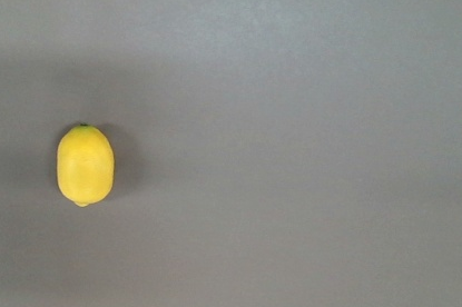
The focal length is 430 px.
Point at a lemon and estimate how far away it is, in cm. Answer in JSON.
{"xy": [86, 158], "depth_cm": 44.3}
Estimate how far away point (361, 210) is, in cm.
52.8
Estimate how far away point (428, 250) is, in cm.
54.7
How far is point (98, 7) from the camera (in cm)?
44.9
